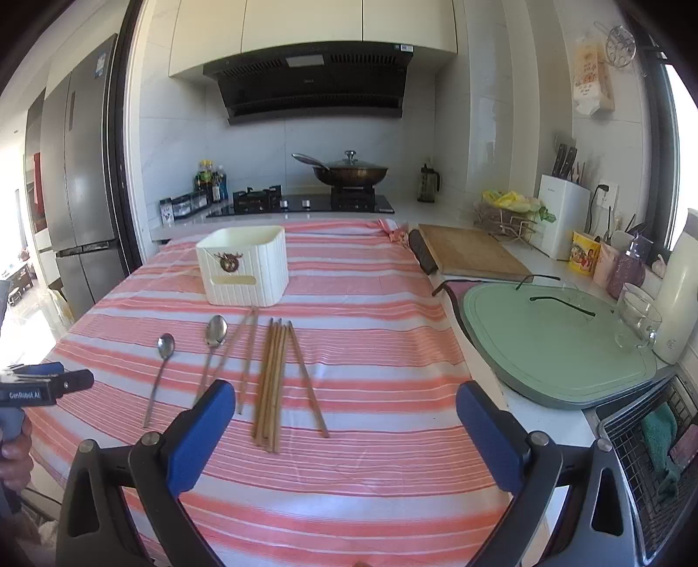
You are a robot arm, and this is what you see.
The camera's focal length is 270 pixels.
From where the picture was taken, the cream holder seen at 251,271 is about 0.453 meters away.
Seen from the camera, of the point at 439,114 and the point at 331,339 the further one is the point at 439,114.
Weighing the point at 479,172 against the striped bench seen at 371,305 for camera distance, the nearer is the striped bench seen at 371,305.
